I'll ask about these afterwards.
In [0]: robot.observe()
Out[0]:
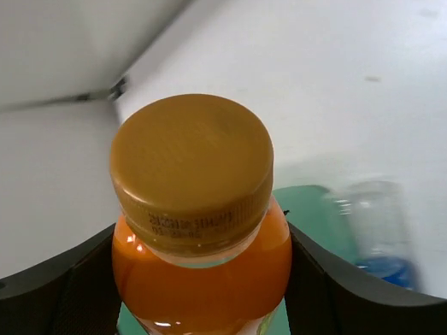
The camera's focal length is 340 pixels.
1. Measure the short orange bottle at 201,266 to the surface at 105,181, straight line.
93.3 cm.
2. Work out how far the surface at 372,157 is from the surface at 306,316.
32.2 cm.
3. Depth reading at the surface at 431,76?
31.6 cm.
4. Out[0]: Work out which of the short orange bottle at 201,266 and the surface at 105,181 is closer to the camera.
The short orange bottle at 201,266.
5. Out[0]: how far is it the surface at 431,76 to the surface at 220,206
32.8 cm.
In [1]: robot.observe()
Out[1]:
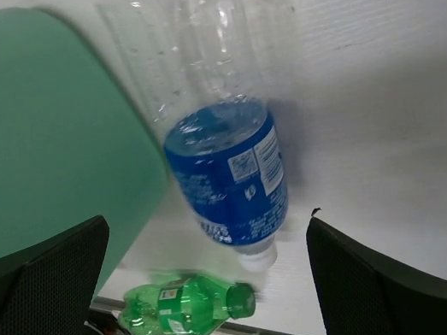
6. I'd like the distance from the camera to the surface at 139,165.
24.4 cm.
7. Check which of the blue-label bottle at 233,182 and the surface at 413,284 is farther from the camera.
The blue-label bottle at 233,182.
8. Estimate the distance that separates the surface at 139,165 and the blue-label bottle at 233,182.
9.8 cm.
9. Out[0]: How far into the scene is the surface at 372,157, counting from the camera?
38.0 cm.
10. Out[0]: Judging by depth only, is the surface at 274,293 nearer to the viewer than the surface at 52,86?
Yes.
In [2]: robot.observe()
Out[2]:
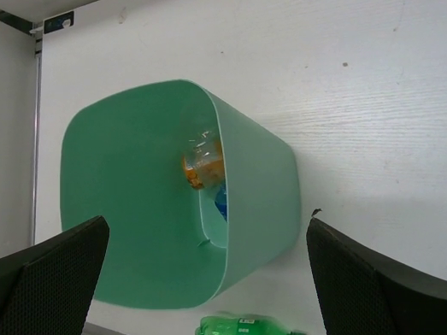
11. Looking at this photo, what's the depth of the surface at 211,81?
58.7 cm.
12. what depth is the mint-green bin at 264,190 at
33.6 cm.
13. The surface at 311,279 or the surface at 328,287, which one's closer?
The surface at 328,287.
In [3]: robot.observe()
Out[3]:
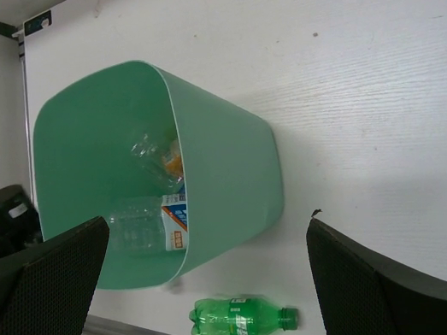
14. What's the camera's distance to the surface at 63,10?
75.1 cm.
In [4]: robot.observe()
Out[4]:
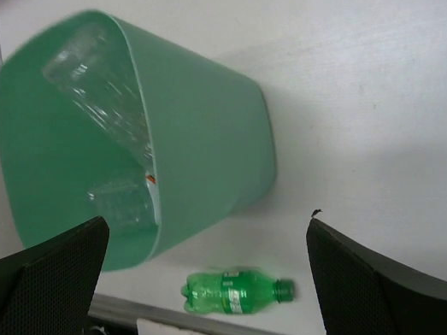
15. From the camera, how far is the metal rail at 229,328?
52.9 cm.
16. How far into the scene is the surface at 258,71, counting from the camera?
46.4 cm.
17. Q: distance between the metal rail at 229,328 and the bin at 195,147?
37.8 cm.
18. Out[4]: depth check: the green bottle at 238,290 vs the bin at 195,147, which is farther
The green bottle.
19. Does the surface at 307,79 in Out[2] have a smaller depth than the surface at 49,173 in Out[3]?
No.
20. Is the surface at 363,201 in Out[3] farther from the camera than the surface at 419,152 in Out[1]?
Yes.
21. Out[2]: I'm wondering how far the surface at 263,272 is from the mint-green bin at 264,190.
22.9 cm.
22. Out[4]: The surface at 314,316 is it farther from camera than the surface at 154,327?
No.
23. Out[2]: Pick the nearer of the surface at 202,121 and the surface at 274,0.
The surface at 202,121.
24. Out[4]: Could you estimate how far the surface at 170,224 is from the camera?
24.6 cm.
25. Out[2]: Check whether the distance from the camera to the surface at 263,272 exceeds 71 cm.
No.
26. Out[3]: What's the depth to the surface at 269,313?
47.5 cm.
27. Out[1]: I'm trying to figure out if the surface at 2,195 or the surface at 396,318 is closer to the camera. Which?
The surface at 396,318.
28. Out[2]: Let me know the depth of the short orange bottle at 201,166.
49.0 cm.
